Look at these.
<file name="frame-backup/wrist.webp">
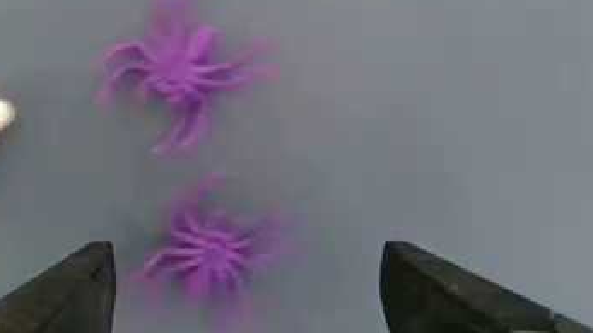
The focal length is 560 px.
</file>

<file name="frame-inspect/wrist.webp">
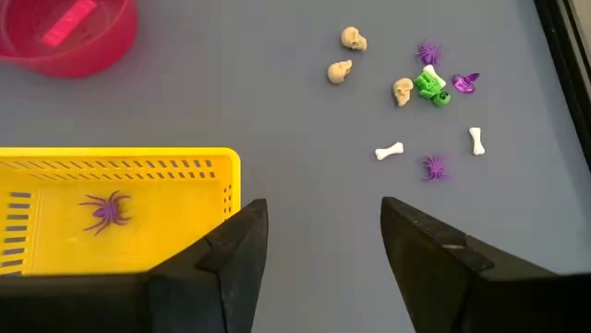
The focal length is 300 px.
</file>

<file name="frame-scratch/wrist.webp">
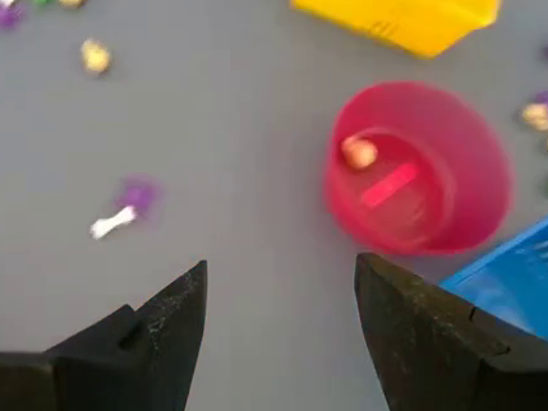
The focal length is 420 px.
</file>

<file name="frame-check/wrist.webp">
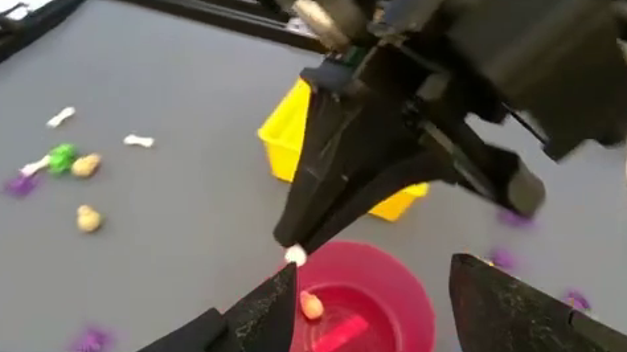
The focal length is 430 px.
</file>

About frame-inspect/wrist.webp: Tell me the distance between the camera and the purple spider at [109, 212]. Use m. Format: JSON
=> {"result_m": 0.212}
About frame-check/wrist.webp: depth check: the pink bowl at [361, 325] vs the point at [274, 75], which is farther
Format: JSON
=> {"result": "point at [274, 75]"}
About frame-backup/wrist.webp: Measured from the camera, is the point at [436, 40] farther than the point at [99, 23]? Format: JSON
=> {"result": true}
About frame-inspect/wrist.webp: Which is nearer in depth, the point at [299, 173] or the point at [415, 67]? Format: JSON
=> {"result": "point at [299, 173]"}
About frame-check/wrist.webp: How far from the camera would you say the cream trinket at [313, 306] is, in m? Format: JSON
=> {"result_m": 0.318}
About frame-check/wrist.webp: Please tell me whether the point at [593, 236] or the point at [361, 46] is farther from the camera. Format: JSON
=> {"result": "point at [593, 236]"}
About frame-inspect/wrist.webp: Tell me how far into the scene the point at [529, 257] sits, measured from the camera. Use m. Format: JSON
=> {"result_m": 0.259}
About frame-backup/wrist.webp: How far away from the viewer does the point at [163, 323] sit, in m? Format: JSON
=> {"result_m": 0.115}
